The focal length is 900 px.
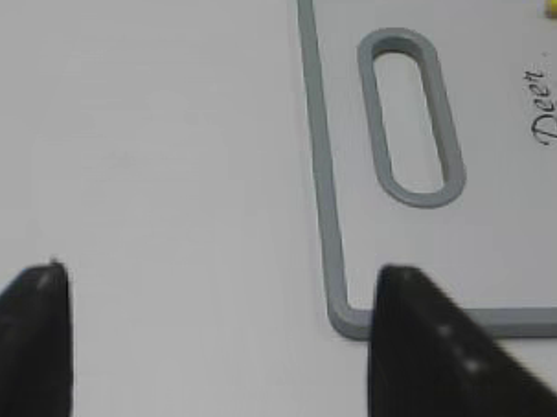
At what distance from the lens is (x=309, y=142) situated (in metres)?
0.444

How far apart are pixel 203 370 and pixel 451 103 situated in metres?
0.181

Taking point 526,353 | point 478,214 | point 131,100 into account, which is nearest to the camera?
point 526,353

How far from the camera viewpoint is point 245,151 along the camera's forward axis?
0.441 meters

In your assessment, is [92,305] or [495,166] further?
[495,166]

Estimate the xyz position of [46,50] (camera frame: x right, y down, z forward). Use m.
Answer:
(-0.127, -0.086, 0.481)

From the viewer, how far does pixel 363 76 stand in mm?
463

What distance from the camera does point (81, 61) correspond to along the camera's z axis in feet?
1.561

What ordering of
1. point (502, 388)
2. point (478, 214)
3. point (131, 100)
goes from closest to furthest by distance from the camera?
point (502, 388)
point (478, 214)
point (131, 100)

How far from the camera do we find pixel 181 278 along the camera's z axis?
402mm

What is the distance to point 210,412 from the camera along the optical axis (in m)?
0.369

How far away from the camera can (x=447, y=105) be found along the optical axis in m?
0.451

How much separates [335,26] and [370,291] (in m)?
0.160

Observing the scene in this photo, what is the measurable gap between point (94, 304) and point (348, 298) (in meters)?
0.109

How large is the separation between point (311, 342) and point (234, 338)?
32 mm

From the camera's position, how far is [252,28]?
1.604ft

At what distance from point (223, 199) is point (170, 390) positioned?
3.70 inches

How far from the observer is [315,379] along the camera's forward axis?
377mm

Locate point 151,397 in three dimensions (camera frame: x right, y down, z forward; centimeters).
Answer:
(-5.1, 7.5, 37.2)

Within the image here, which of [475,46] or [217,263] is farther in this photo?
[475,46]

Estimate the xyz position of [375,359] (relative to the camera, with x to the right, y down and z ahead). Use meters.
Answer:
(0.012, 0.019, 0.120)

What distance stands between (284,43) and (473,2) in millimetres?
106

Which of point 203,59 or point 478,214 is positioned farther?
point 203,59
